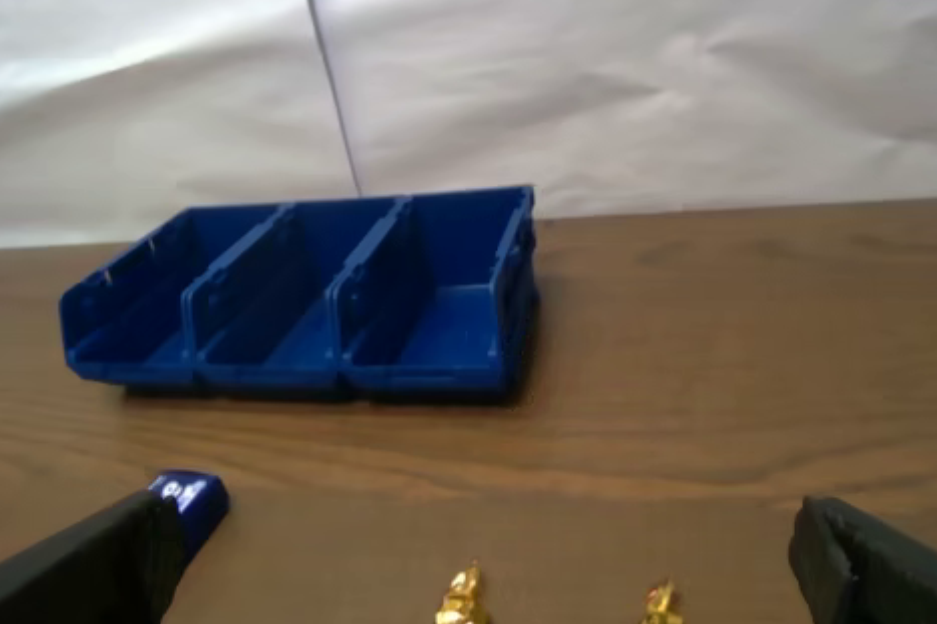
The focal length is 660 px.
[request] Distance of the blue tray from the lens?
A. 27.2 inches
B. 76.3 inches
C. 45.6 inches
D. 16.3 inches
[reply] D. 16.3 inches
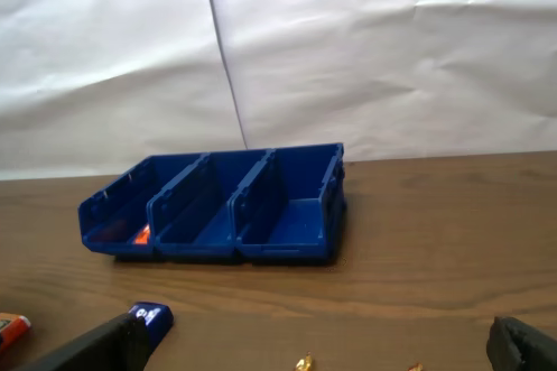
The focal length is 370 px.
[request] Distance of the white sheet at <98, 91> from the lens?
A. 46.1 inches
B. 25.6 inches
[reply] B. 25.6 inches
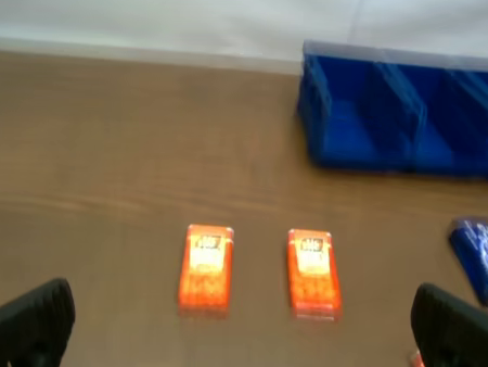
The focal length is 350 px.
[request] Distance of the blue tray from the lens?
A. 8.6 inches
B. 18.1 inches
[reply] B. 18.1 inches
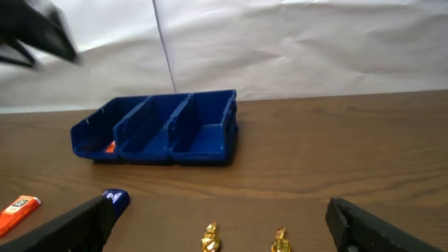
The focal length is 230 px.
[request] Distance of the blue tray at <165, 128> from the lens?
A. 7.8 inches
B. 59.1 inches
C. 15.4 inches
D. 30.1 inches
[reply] C. 15.4 inches
